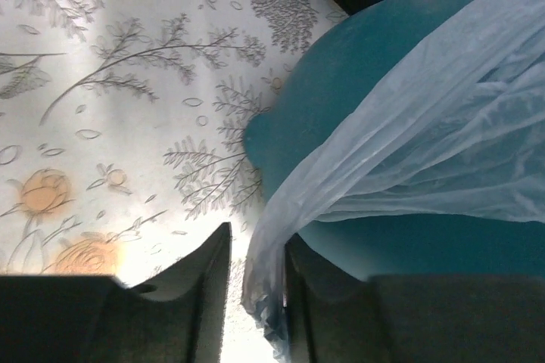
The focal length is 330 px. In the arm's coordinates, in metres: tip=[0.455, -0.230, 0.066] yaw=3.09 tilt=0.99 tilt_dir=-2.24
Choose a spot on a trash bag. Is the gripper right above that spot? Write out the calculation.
Trash bag: at (456, 143)
Spot straight below the gripper: (198, 209)
Error right in the picture ≈ 0.014 m
Error up in the picture ≈ 0.038 m
Picture right, in the arm's axes = (cos(yaw), sin(yaw)) = (cos(3.09), sin(3.09)) = (-0.999, 0.052)
Picture up, in the arm's axes = (-sin(yaw), cos(yaw)) = (-0.052, -0.999)
Move = error right · picture right + error up · picture up = 0.014 · (-0.999, 0.052) + 0.038 · (-0.052, -0.999) = (-0.016, -0.037) m
Target = tip + move = (0.455, -0.230) + (-0.016, -0.037) = (0.439, -0.267) m
Length of the move = √((-0.016)² + (-0.037)²) = 0.040 m
Lined up (within 0.02 m)? 0.040 ≥ 0.02, so no
